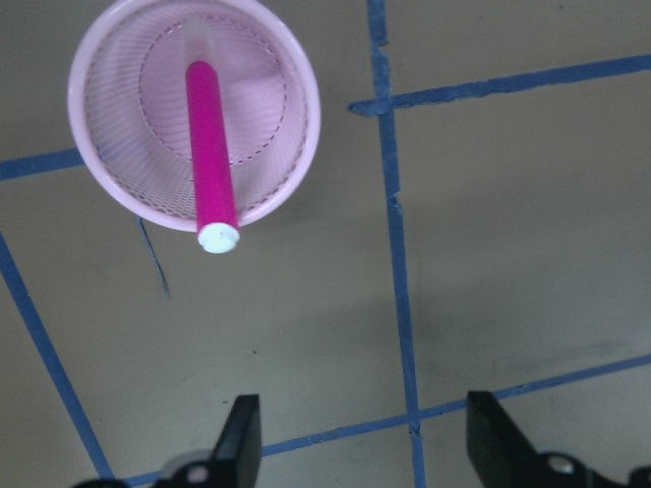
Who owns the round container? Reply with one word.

Unknown

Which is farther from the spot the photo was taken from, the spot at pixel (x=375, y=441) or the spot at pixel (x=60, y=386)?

the spot at pixel (x=375, y=441)

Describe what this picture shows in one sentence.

A pale pink round container with a bright pink, white-ended marker in it sits on a grayish surface marked with blue tape lines, with dark gripper fingers at the bottom edge.

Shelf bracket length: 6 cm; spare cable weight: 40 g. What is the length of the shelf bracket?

6 cm

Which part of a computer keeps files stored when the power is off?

The storage drive

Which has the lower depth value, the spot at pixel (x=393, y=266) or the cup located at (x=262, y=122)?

the cup located at (x=262, y=122)

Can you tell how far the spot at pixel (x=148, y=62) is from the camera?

24.3 centimeters

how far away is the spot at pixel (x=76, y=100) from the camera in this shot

16.5 centimeters

